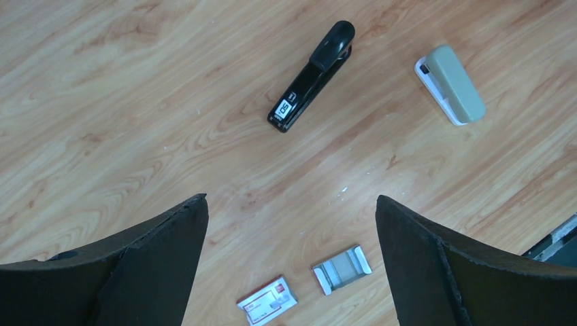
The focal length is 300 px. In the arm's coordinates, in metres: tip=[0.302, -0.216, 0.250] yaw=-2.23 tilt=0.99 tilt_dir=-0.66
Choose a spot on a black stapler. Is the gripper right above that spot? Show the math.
Black stapler: at (331, 53)
Going straight down, the gripper lands at: (291, 196)
Offset right in the picture ~ 0.045 m
Offset up in the picture ~ 0.166 m
Picture right, in the arm's axes = (cos(yaw), sin(yaw)) = (cos(-2.23), sin(-2.23)) = (-0.612, -0.790)
Picture up, in the arm's axes = (-sin(yaw), cos(yaw)) = (0.790, -0.612)
Move = offset right * picture right + offset up * picture up = 0.045 * (-0.612, -0.790) + 0.166 * (0.790, -0.612) = (0.104, -0.137) m
Goal = tip + move = (0.302, -0.216) + (0.104, -0.137) = (0.406, -0.353) m
Length of the move = sqrt(0.104**2 + (-0.137)**2) = 0.172 m
Lined up (within 0.02 m)? 0.172 >= 0.02, so no
